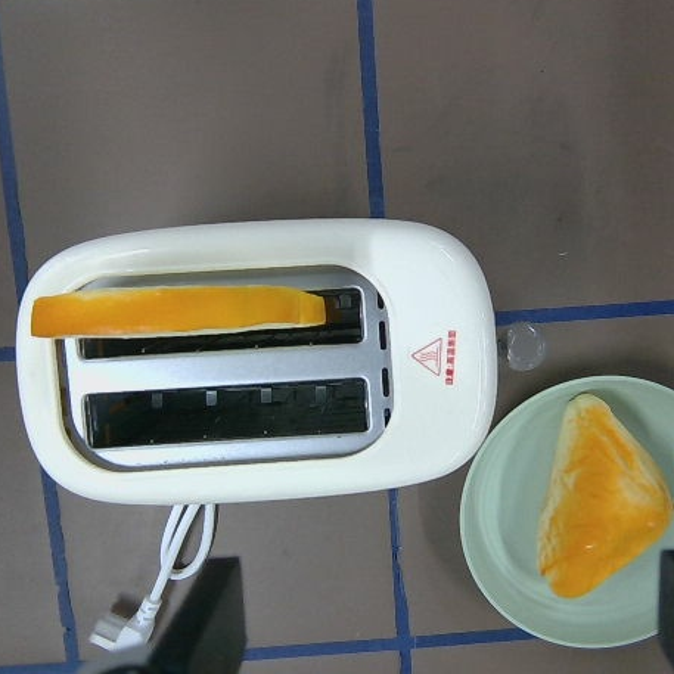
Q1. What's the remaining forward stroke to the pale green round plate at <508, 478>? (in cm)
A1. 32.3 cm.

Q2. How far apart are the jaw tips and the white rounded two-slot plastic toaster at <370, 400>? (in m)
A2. About 0.161 m straight-line.

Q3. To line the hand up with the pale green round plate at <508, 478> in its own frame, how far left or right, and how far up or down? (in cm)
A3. It's 6.8 cm to the right and 9.2 cm down in the gripper's frame.

